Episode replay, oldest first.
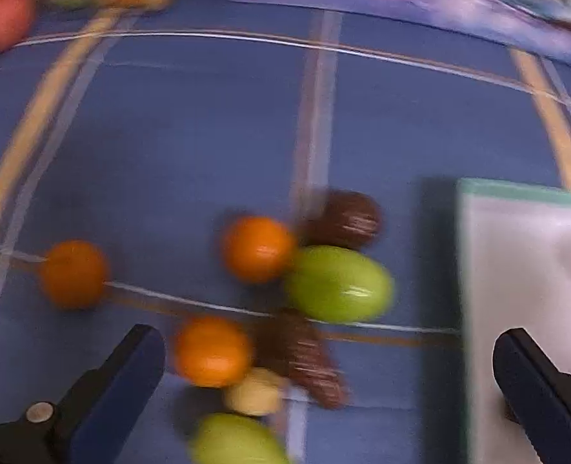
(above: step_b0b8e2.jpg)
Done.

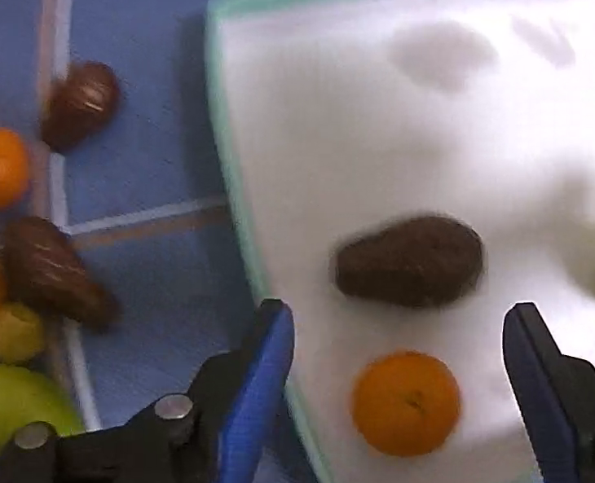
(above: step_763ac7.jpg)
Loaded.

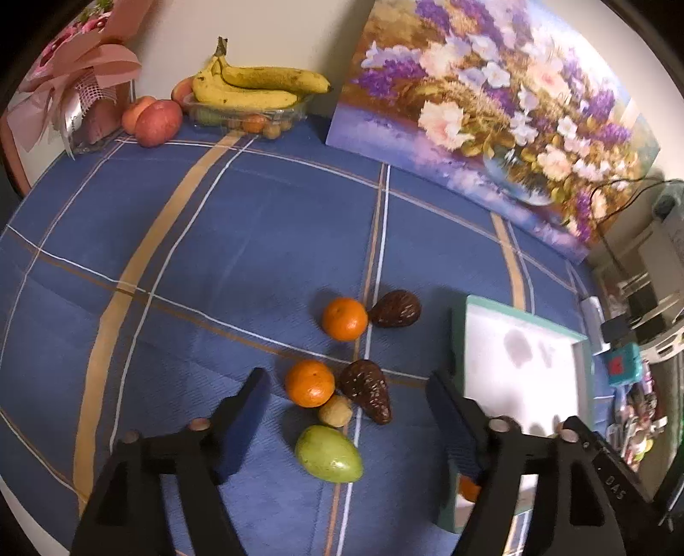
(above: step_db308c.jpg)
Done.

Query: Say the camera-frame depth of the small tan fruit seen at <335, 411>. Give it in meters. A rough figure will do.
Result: 0.17 metres
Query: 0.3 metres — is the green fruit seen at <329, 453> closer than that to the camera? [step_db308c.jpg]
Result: yes
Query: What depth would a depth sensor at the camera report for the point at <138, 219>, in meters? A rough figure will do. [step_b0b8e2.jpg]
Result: 0.23 metres
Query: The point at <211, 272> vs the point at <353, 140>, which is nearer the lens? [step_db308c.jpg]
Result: the point at <211, 272>
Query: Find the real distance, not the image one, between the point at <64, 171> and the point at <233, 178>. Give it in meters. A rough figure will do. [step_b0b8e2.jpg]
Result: 0.12 metres
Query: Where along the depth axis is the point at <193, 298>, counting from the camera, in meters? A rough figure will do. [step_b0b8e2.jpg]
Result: 0.21 metres
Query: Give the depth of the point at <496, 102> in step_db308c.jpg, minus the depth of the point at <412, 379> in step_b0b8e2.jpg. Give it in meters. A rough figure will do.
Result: 0.05 metres
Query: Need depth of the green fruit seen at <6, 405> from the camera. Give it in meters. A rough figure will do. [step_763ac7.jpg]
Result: 0.15 metres
